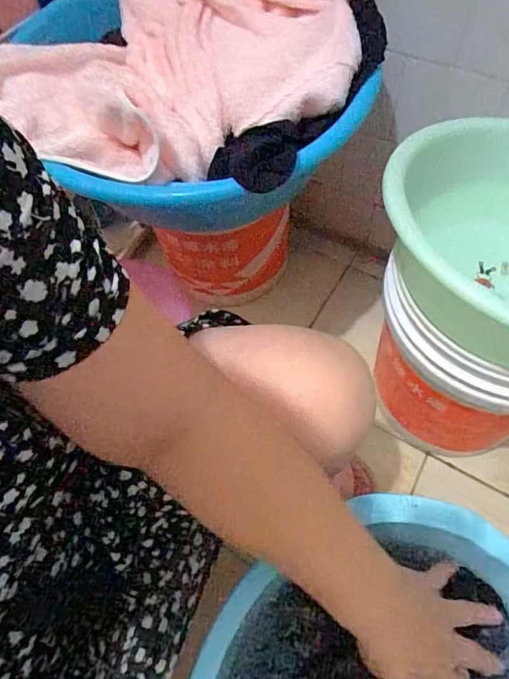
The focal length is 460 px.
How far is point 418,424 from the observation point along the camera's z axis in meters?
0.760

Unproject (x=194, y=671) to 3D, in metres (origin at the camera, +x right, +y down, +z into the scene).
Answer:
(-0.045, 0.256, 0.388)

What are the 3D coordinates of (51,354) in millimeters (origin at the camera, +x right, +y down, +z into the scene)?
(-103, 6, 241)

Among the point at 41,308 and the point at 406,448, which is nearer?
the point at 41,308

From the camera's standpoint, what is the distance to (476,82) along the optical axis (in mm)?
613

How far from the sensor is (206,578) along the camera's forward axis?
1.476 ft

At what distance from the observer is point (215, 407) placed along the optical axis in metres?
0.324

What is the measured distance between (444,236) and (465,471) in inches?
16.73

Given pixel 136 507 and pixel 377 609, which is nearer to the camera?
pixel 377 609

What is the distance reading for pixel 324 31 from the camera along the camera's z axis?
19.61 inches

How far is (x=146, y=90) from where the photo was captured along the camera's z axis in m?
0.510

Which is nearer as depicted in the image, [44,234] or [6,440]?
[44,234]

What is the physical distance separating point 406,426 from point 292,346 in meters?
0.493

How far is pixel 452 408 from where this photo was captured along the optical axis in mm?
618

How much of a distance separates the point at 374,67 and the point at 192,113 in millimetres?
221

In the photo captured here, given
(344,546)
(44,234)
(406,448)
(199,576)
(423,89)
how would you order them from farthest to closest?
(406,448) → (423,89) → (199,576) → (344,546) → (44,234)

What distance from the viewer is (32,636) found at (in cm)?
35.9

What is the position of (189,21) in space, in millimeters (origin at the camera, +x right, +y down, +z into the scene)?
(-85, -416, 564)

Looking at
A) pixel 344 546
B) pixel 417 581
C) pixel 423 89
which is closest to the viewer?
pixel 344 546

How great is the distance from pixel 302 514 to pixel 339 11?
21.75 inches

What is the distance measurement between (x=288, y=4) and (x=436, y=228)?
0.348 meters

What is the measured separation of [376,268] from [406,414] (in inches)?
14.47

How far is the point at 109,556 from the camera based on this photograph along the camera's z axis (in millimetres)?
416
